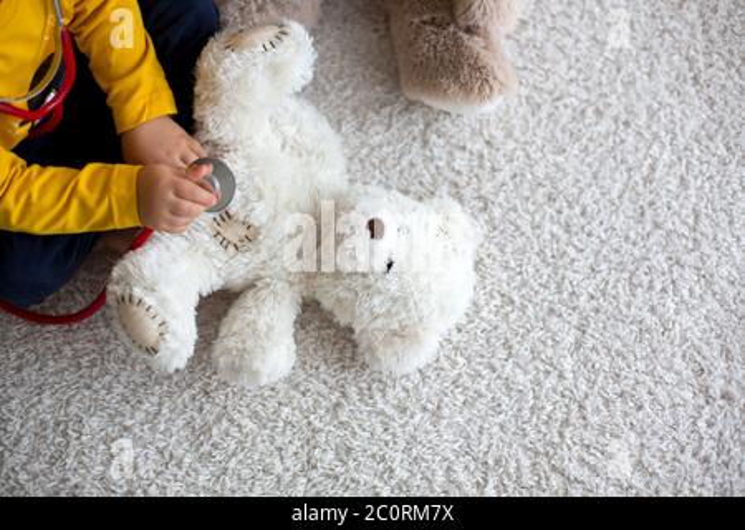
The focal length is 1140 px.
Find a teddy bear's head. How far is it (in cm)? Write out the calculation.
Pixel: (401, 274)
Opposite edges: (398, 371), (403, 196)
Apparent size = √((403 − 398)² + (371 − 196)²) = 175 px
True size ≈ 15.1 cm
Distance from the camera = focal length × true size / apparent size = 1140 × 15.1 / 175 = 98.4 cm
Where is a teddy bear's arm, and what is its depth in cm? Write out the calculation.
Pixel: (259, 335)
Opposite edges: (237, 381), (283, 280)
Apparent size = √((283 − 237)² + (381 − 280)²) = 111 px
True size ≈ 9.7 cm
Distance from the camera = focal length × true size / apparent size = 1140 × 9.7 / 111 = 99.6 cm
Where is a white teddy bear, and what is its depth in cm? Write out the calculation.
Pixel: (293, 234)
Opposite edges: (197, 72), (413, 366)
Apparent size = √((413 − 197)² + (366 − 72)²) = 365 px
True size ≈ 31.4 cm
Distance from the camera = focal length × true size / apparent size = 1140 × 31.4 / 365 = 98.1 cm
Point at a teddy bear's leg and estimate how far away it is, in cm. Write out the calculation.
Pixel: (159, 300)
Opposite edges: (156, 368), (164, 239)
Apparent size = √((164 − 156)² + (368 − 239)²) = 129 px
True size ≈ 10.8 cm
Distance from the camera = focal length × true size / apparent size = 1140 × 10.8 / 129 = 95.4 cm
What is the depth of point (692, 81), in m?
1.141
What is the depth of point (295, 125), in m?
1.014
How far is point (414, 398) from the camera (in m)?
1.051
